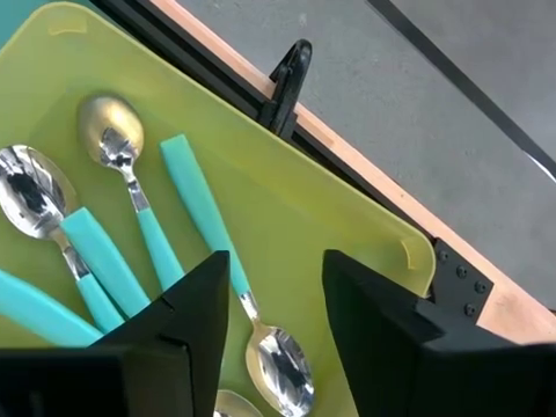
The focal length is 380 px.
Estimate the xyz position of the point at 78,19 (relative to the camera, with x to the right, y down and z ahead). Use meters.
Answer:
(-0.101, -0.096, 0.181)

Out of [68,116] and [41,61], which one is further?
[68,116]

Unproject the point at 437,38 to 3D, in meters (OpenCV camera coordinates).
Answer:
(0.606, -0.649, 1.483)

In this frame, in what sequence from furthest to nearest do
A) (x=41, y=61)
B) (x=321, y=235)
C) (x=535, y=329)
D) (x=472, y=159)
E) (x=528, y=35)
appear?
(x=528, y=35) → (x=472, y=159) → (x=535, y=329) → (x=321, y=235) → (x=41, y=61)

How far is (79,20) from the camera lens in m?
0.182

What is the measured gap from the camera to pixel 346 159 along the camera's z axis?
281mm

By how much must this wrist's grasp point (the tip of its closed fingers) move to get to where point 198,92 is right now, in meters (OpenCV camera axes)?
(-0.044, -0.080, 0.085)

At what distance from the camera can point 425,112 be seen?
1410mm

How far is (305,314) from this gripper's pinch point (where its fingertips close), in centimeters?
15.9

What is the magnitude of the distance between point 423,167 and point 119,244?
1.307 m

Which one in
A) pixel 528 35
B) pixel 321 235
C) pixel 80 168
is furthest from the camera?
pixel 528 35

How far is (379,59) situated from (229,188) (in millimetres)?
1294

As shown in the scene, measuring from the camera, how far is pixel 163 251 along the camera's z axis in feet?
0.719

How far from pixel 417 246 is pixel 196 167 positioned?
144mm

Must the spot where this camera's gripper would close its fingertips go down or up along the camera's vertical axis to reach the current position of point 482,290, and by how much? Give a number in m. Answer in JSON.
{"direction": "down", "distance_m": 0.042}

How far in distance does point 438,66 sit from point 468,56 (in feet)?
0.545

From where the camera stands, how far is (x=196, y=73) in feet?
0.796

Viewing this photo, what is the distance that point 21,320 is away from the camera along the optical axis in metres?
0.189

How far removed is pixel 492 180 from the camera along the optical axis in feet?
4.844

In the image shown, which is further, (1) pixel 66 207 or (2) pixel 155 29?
(2) pixel 155 29

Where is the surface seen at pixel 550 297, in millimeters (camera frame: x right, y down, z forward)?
(1028, 336, 1493)

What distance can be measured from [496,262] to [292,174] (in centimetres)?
145.0

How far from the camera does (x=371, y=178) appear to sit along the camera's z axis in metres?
0.287

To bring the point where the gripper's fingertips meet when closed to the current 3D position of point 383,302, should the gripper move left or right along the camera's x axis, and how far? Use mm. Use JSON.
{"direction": "right", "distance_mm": 19}

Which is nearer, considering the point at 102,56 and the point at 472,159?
the point at 102,56

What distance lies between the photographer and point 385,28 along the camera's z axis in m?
1.402

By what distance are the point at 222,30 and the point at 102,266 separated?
112.8 cm
